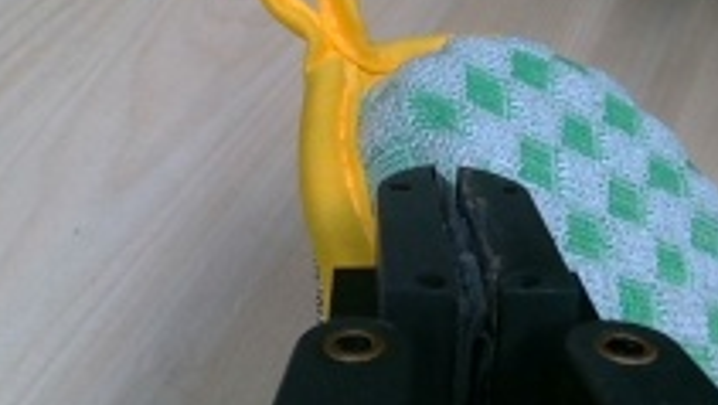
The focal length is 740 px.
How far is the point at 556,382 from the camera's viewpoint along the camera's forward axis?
0.249 feet

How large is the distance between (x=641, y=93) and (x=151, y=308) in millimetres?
190

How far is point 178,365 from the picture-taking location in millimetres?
203

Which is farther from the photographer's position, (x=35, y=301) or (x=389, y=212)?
(x=35, y=301)

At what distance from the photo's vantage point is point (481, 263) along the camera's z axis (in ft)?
0.29

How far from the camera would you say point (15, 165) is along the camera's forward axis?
22.4 centimetres

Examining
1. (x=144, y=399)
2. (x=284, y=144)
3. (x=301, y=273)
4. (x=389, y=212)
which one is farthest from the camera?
(x=284, y=144)

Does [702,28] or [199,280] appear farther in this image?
[702,28]

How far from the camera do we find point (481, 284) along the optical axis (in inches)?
3.38

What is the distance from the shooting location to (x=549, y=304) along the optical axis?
0.257 feet

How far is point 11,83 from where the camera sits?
238mm

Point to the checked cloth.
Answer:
(614, 178)

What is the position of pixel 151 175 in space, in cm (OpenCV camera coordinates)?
(-6.3, -0.8, 22.9)

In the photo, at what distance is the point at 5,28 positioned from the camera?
24.8 cm

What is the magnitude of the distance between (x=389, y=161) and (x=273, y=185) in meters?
0.12

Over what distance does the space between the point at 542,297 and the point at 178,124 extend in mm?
182

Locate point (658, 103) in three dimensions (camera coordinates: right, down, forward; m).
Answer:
(0.112, -0.037, 0.272)

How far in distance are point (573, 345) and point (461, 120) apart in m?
0.06
